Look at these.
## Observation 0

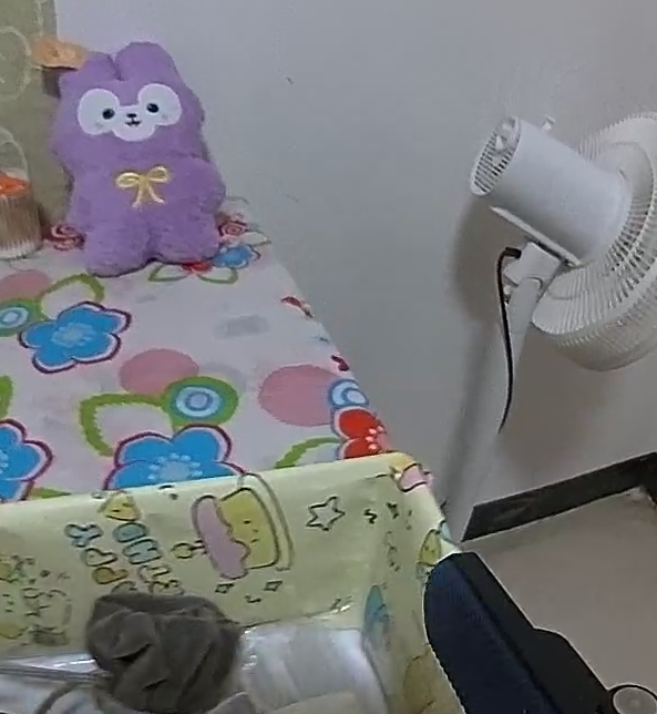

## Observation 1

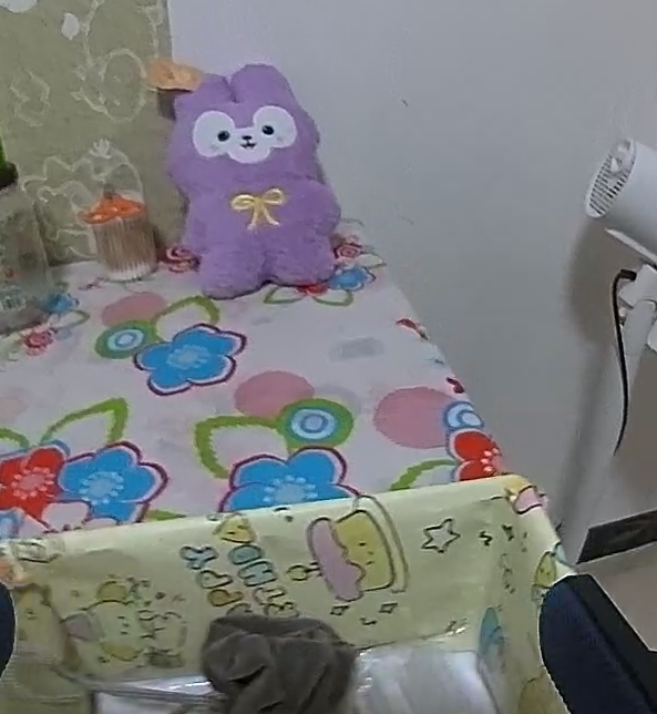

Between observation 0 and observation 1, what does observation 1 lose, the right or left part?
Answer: right
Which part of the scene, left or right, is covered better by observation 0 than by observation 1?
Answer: right
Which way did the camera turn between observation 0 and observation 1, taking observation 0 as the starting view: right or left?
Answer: left
